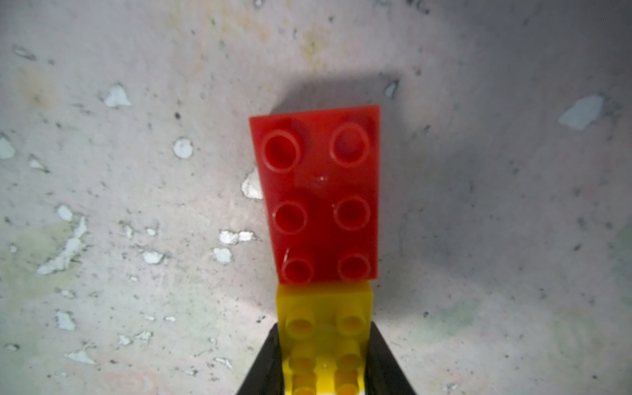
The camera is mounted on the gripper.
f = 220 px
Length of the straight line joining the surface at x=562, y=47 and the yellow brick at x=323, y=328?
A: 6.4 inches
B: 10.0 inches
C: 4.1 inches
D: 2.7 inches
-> C
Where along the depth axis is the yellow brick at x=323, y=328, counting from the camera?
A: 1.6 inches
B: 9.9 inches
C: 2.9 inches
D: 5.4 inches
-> C
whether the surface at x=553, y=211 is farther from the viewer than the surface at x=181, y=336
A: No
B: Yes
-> A
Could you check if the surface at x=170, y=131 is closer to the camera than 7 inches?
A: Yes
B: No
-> A
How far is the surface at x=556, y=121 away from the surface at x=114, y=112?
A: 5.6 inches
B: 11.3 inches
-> A
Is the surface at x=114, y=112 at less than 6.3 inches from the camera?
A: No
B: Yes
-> B
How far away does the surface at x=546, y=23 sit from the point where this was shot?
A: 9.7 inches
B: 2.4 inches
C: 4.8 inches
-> B
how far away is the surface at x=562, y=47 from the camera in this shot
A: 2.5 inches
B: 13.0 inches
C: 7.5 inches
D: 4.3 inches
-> A
